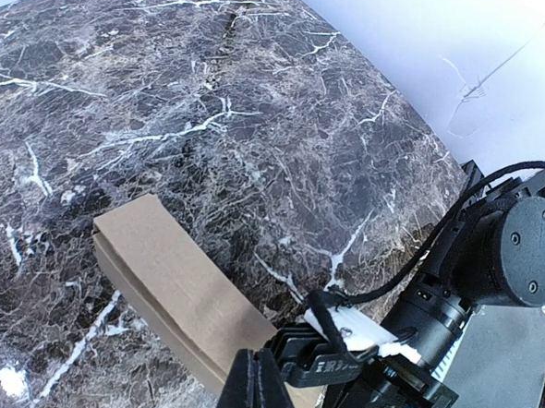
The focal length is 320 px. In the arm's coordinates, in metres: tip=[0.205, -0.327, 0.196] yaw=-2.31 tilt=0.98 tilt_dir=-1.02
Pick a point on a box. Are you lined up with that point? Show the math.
Box: pixel (199, 315)
Going straight down, the gripper lands at: (196, 357)
Gap right in the image ≈ 0.001 m
Gap up in the image ≈ 0.026 m
Image right, in the arm's axes = (cos(yaw), sin(yaw)) = (cos(-2.31), sin(-2.31)) = (-0.674, -0.739)
Image up, in the arm's axes = (-sin(yaw), cos(yaw)) = (0.739, -0.674)
Move = gap right · image right + gap up · image up = 0.001 · (-0.674, -0.739) + 0.026 · (0.739, -0.674) = (0.019, -0.018) m
New position = tip + move = (0.205, -0.327) + (0.019, -0.018) = (0.224, -0.345) m
Distance to move = √(0.019² + (-0.018)²) = 0.026 m
Lined up (within 0.02 m)? 0.026 ≥ 0.02, so no
